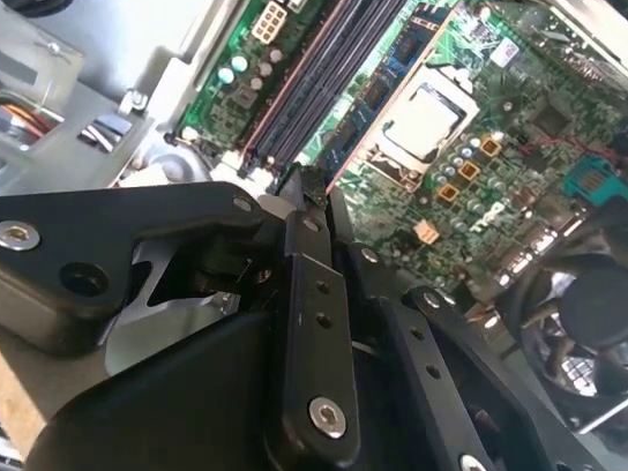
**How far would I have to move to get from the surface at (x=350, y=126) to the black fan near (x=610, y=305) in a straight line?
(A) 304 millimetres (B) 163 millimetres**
(B) 163 millimetres

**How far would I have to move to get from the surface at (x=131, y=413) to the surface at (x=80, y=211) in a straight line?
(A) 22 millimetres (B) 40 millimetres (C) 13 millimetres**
(B) 40 millimetres

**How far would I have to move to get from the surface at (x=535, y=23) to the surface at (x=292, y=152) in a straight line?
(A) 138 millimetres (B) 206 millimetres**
(A) 138 millimetres

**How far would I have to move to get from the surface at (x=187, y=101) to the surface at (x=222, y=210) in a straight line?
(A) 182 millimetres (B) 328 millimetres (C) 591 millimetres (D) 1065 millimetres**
(A) 182 millimetres

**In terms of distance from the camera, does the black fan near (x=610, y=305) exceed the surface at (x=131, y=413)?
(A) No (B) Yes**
(B) Yes

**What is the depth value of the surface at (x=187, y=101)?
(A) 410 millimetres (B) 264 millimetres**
(B) 264 millimetres

